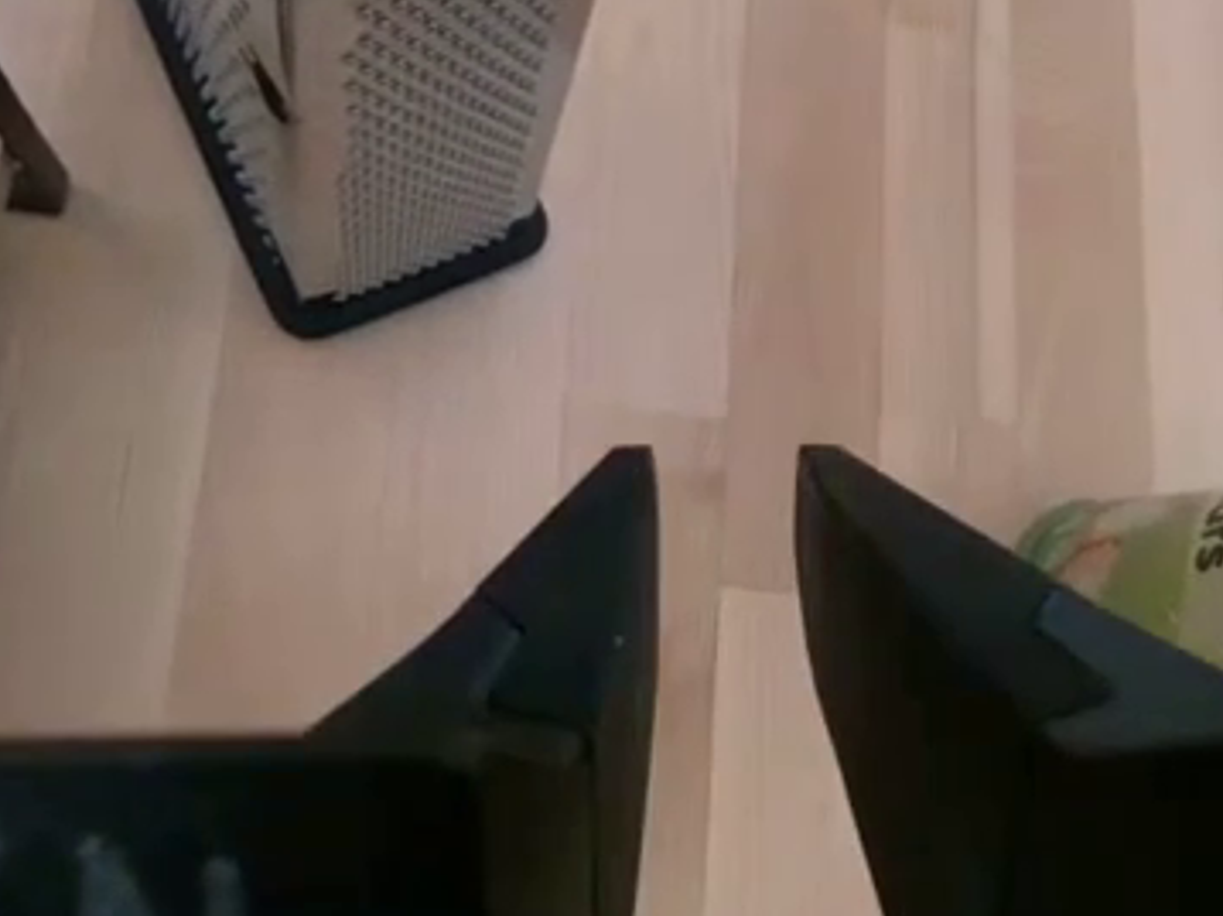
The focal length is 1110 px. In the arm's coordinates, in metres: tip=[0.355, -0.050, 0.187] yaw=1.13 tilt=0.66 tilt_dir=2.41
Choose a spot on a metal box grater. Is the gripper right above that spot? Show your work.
Metal box grater: at (370, 59)
Going straight down, the gripper lands at: (511, 582)
Gap right in the picture ≈ -0.040 m
Gap up in the picture ≈ 0.074 m
Picture right, in the arm's axes = (cos(yaw), sin(yaw)) = (cos(1.13), sin(1.13)) = (0.427, 0.904)
Picture up, in the arm's axes = (-sin(yaw), cos(yaw)) = (-0.904, 0.427)
Move = gap right * picture right + gap up * picture up = -0.040 * (0.427, 0.904) + 0.074 * (-0.904, 0.427) = (-0.084, -0.005) m
New position = tip + move = (0.355, -0.050) + (-0.084, -0.005) = (0.271, -0.055) m
Distance to move = sqrt((-0.084)^2 + (-0.005)^2) = 0.084 m
Lined up (within 0.02 m)? 0.084 >= 0.02, so no
